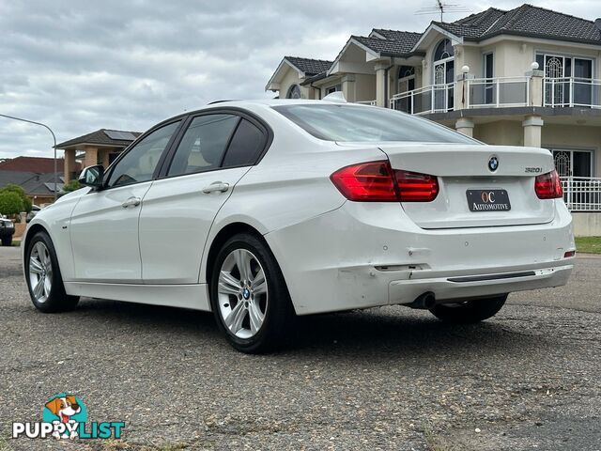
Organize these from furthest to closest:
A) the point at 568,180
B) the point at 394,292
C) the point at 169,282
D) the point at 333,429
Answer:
the point at 568,180 → the point at 169,282 → the point at 394,292 → the point at 333,429

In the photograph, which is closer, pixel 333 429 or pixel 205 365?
pixel 333 429

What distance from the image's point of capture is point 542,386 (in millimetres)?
3857

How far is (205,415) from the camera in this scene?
3434 millimetres

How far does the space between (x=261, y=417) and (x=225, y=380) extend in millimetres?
710

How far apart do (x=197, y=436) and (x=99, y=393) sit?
0.92m

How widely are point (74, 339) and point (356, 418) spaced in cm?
272

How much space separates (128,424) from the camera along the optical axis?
335 centimetres

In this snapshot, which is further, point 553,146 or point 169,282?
point 553,146

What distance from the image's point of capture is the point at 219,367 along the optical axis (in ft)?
14.3

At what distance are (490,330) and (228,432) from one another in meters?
2.74

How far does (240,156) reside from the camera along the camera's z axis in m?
4.98

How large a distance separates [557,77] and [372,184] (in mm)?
24987

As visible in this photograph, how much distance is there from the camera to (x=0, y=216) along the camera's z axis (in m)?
28.9

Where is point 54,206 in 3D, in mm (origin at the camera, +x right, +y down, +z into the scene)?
(-2145, -168, 6895)

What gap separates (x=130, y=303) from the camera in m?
7.33

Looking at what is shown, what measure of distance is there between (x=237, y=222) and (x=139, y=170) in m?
1.60

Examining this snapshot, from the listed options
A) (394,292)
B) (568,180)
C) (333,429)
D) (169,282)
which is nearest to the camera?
(333,429)

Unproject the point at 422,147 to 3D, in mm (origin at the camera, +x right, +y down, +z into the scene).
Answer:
(659, -420, 4277)

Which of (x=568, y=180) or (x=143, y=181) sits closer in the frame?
(x=143, y=181)

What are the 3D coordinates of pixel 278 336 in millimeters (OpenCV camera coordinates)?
(-125, 631, 4477)

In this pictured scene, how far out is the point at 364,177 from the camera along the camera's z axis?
4.12m

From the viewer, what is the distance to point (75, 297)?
22.2 feet
